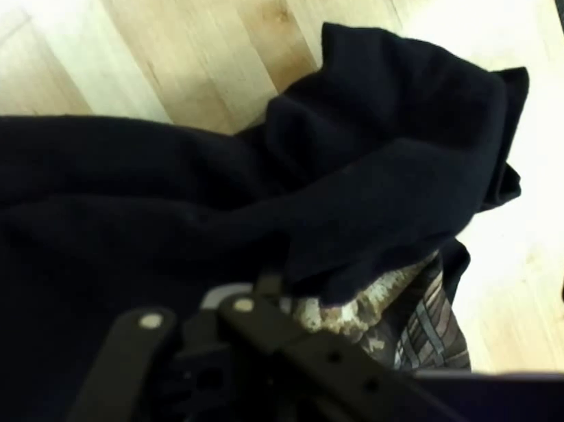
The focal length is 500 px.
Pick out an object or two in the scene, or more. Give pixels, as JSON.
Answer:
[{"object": "black garment", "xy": [127, 198]}]

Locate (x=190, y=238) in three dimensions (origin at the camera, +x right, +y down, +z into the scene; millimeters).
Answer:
(-28, 8, 160)

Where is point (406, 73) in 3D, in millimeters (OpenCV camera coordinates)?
(50, -56, 199)

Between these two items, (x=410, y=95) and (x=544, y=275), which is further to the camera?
(x=544, y=275)

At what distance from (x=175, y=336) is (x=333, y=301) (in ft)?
0.282

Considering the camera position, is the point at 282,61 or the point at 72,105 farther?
the point at 282,61

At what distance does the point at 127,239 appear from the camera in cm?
16.2

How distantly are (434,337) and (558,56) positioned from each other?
0.755 feet

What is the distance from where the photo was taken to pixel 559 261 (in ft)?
1.152

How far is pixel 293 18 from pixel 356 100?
8.0cm

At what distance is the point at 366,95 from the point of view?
19.5 cm

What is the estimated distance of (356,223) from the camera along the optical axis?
0.163m

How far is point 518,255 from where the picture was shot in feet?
1.096

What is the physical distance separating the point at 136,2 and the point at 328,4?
9.3cm

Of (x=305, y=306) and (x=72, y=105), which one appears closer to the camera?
(x=305, y=306)

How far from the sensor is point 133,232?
6.36 inches

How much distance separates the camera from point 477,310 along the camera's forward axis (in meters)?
0.327

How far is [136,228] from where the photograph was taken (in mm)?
162
